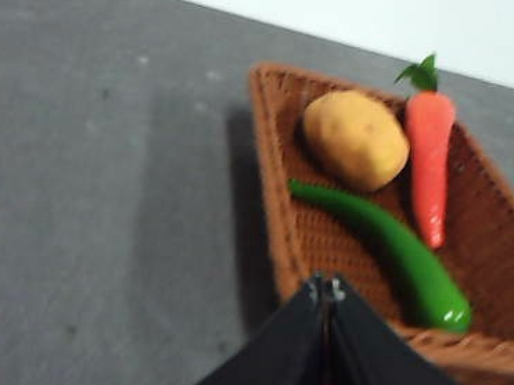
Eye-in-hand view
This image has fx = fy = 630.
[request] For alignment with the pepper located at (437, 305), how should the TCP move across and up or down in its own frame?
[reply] right by 6.1 centimeters and down by 11.9 centimeters
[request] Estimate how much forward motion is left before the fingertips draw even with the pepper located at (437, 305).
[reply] about 18.1 centimeters
